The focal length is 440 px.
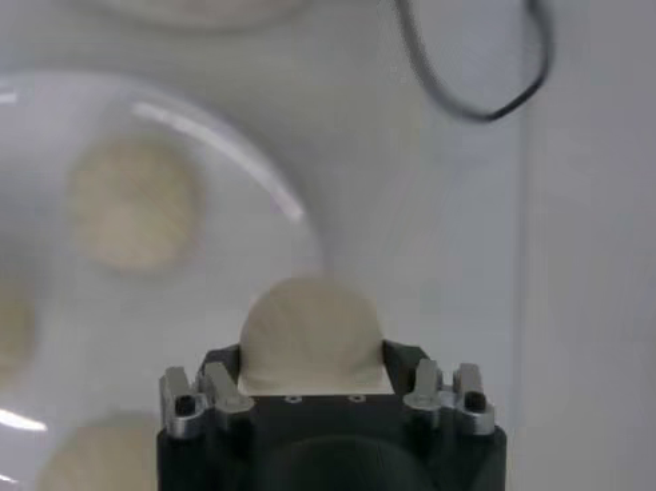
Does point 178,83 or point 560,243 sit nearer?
point 178,83

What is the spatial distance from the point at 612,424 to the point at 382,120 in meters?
0.38

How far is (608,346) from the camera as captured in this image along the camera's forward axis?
1.497 ft

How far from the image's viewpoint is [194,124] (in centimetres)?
28.3

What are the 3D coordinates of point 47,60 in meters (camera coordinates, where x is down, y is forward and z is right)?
(-0.119, 0.270, -0.180)

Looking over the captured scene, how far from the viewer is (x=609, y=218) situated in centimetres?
46.6

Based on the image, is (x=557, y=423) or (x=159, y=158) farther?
(x=557, y=423)

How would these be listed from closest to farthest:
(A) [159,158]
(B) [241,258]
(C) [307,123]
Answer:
(A) [159,158], (B) [241,258], (C) [307,123]

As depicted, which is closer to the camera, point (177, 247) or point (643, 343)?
point (177, 247)

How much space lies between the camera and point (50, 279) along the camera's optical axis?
0.859ft

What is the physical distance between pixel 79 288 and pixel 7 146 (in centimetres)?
9.5

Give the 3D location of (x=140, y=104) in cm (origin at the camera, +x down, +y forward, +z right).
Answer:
(-8.9, 27.0, -11.8)

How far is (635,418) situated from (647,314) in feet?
0.35

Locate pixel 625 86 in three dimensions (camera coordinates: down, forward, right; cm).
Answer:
(-16.6, 48.2, 30.9)

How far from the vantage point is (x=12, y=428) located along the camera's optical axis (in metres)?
0.25

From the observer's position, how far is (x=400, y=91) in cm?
37.6

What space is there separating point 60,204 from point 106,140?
0.05 m

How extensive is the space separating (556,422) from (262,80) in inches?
15.87

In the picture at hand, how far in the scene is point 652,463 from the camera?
0.47 m

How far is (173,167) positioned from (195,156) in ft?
0.06

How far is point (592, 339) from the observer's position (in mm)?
448

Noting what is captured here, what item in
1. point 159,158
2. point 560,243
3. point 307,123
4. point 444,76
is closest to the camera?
point 159,158

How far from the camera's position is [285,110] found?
33.5 centimetres
